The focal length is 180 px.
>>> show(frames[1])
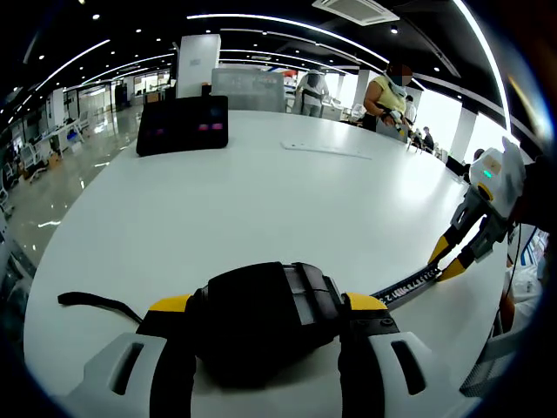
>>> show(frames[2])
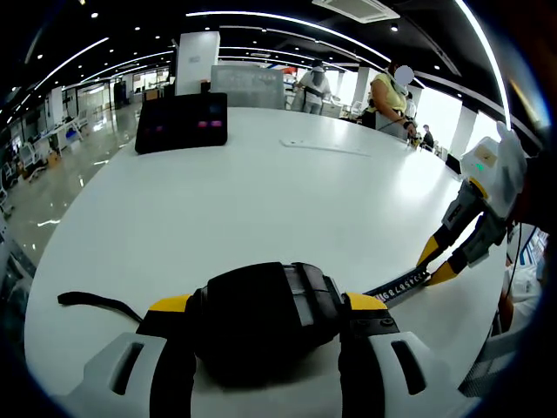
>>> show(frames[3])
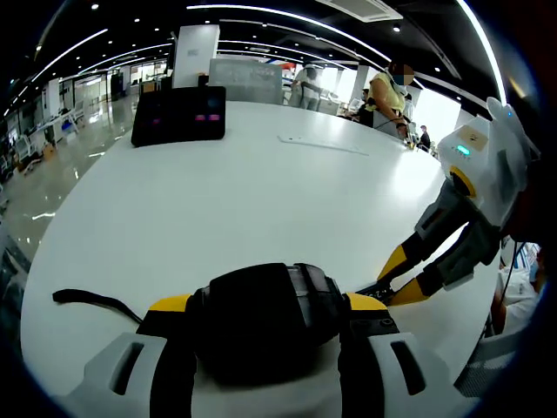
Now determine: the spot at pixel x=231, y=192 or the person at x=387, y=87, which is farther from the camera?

the person at x=387, y=87

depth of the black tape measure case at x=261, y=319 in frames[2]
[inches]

around 2.5in

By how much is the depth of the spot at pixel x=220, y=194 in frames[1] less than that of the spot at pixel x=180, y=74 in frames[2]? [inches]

123.6in

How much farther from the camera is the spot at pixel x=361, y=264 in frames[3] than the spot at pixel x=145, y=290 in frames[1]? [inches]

2.6in

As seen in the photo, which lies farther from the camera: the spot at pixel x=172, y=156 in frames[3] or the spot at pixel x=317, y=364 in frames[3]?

the spot at pixel x=172, y=156 in frames[3]

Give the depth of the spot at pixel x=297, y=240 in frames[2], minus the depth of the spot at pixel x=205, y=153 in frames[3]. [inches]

-4.9in

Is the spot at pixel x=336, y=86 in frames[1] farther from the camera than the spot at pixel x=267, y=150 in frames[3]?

yes

